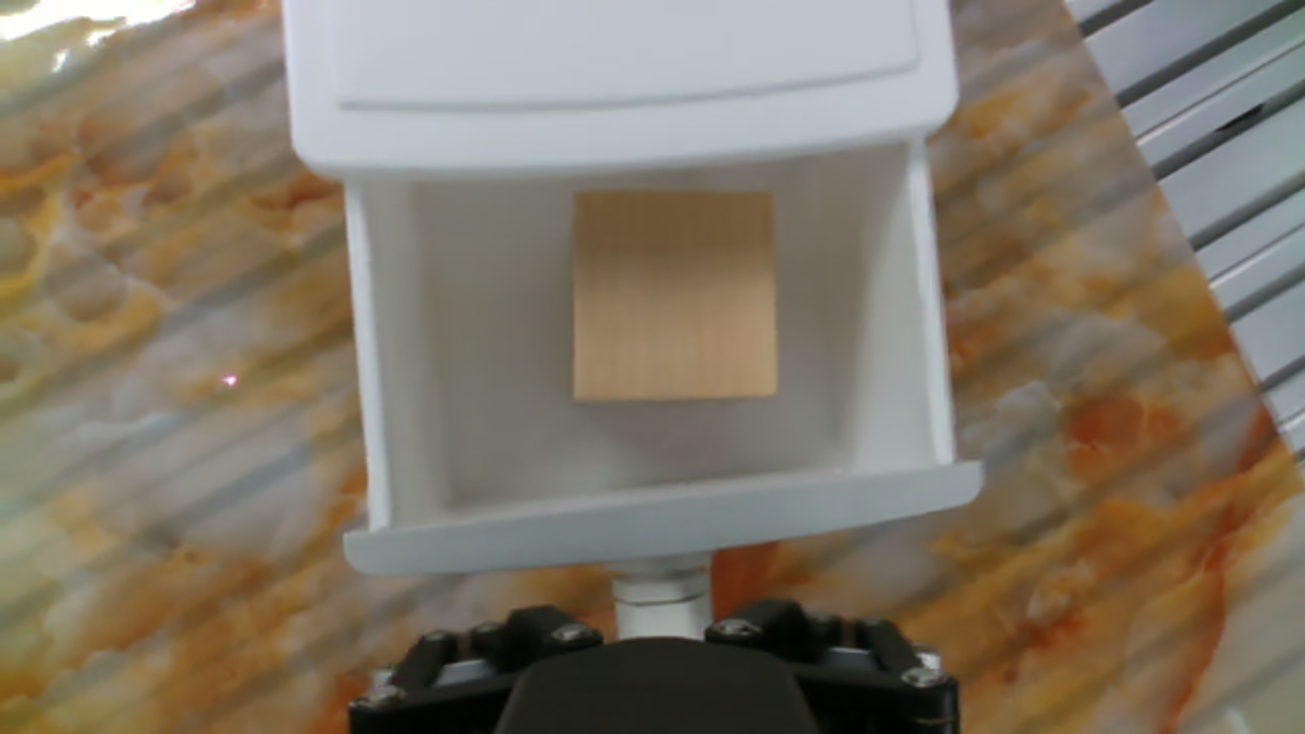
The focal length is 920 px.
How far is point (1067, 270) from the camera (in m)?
0.451
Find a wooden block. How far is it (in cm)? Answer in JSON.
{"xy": [673, 268], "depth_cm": 27.1}
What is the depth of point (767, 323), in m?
0.274
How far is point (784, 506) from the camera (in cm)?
24.0
